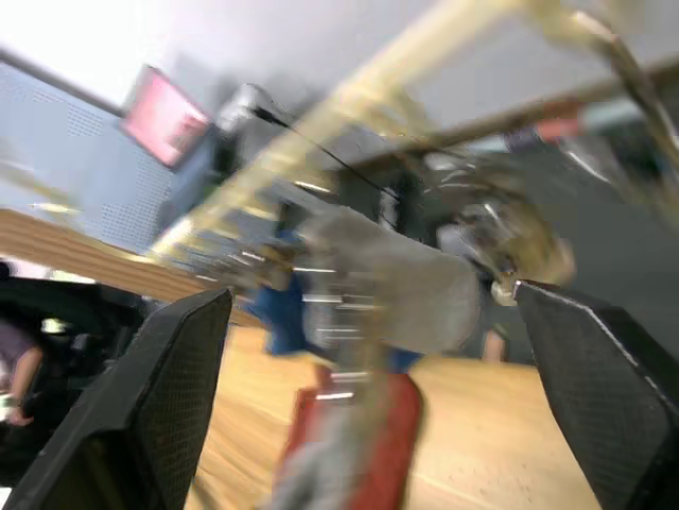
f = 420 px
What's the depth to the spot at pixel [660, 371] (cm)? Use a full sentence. Looking through the camera, the spot at pixel [660, 371] is about 6.3cm away.
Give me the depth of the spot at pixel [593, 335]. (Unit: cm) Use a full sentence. Relative to the camera, the spot at pixel [593, 335] sits at a depth of 7.4cm.
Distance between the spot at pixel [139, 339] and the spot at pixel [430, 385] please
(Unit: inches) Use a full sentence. The Euclidean distance from the spot at pixel [139, 339] to the spot at pixel [430, 385] measures 13.1in.
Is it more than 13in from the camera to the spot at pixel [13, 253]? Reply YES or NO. YES.
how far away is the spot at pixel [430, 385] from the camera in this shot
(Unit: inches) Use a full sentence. The spot at pixel [430, 385] has a depth from the camera of 14.4in.
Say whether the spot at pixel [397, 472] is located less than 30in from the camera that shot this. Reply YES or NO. YES.
